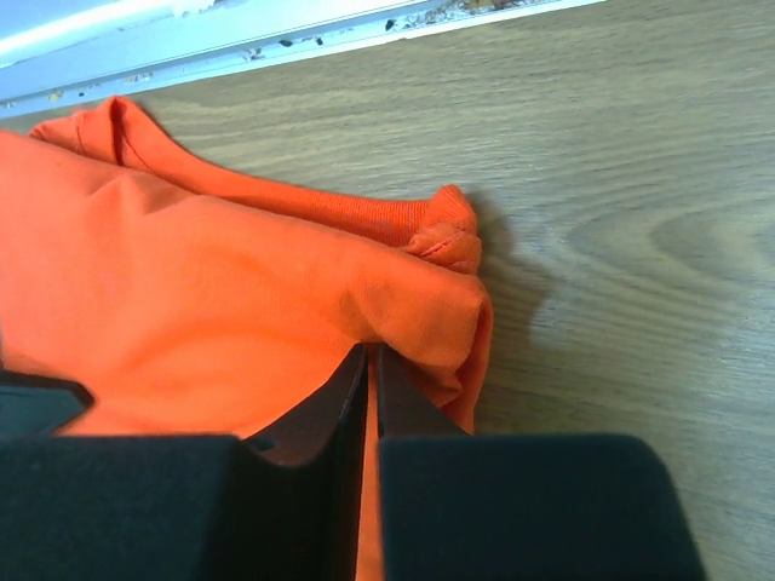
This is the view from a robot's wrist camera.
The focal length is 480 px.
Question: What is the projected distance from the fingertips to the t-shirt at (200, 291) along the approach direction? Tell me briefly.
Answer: Around 31 millimeters to go.

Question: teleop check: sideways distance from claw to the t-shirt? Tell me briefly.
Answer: Should be 63 millimeters left.

